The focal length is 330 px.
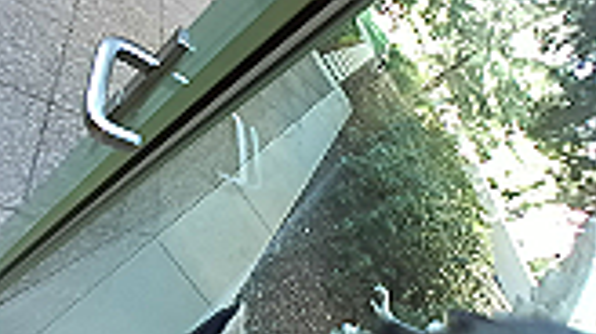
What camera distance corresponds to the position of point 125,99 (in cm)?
42.9

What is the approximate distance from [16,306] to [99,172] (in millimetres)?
709

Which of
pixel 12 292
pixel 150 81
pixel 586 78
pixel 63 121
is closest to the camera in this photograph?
pixel 586 78

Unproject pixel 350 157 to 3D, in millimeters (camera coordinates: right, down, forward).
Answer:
(72, -12, 447)

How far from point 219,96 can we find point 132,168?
220 mm

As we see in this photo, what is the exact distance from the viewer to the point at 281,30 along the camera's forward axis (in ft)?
0.96

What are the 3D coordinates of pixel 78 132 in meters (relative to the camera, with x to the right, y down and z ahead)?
(-0.757, -0.119, 1.137)

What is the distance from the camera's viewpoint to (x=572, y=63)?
0.842ft

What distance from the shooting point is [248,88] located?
377 mm

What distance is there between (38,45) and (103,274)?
34.66 inches

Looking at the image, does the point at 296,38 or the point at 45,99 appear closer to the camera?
the point at 296,38

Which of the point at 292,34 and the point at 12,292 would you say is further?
the point at 12,292

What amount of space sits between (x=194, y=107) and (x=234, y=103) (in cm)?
4.7

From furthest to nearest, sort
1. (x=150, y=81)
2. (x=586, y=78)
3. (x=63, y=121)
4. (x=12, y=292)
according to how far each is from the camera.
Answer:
(x=63, y=121), (x=12, y=292), (x=150, y=81), (x=586, y=78)

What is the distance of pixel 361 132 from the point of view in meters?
0.42

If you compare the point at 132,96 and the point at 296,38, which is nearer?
the point at 296,38

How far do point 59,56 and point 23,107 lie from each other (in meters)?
0.30

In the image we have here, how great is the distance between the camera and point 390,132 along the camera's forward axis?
391 mm

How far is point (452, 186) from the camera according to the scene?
362 mm

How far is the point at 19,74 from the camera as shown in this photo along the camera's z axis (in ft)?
3.62

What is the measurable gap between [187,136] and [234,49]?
0.17 meters

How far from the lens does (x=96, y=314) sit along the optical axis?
3.197 ft

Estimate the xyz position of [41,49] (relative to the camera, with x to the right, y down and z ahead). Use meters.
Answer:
(-0.939, -0.434, 1.211)
